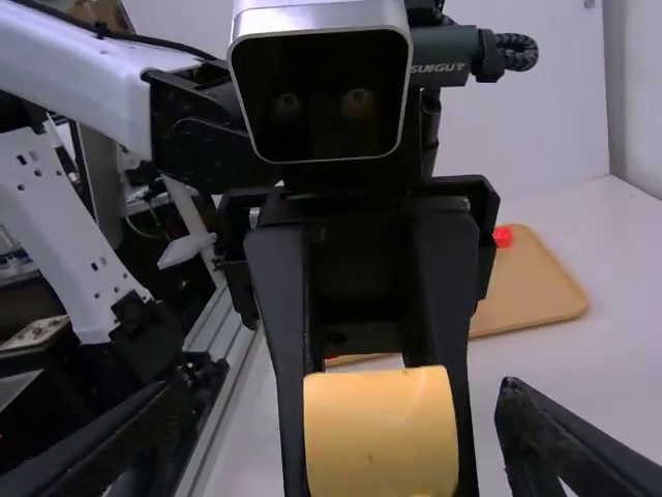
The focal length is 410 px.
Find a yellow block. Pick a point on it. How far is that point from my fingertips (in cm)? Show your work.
Where the fingertips would meet: pixel (335, 402), depth ~ 9.5 cm
Yellow block: pixel (380, 427), depth ~ 8.5 cm
Ahead = object depth - fingertip depth = 8.5 - 9.5 = -1.0 cm
Right of the fingertips ~ 0.9 cm
Down from the fingertips ~ 0.2 cm
Straight-line distance = sqrt(ahead**2 + right**2 + down**2) = sqrt((-1.0)**2 + 0.9**2 + 0.2**2) = 1.4 cm
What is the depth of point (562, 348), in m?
0.452
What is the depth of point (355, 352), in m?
0.171
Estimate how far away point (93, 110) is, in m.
0.239
